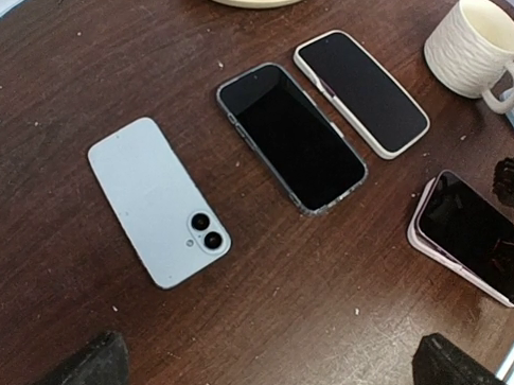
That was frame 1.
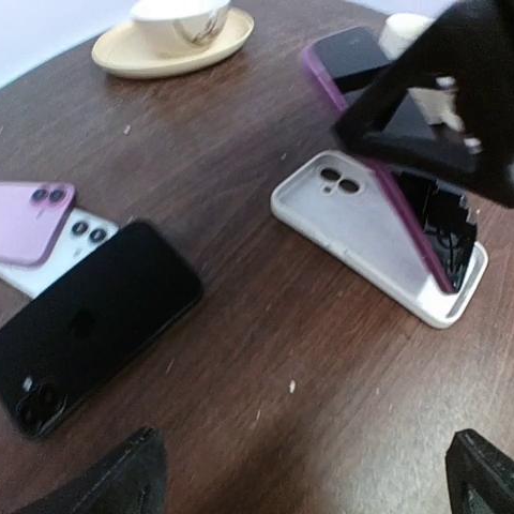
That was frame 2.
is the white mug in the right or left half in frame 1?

right

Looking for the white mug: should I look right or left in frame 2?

left

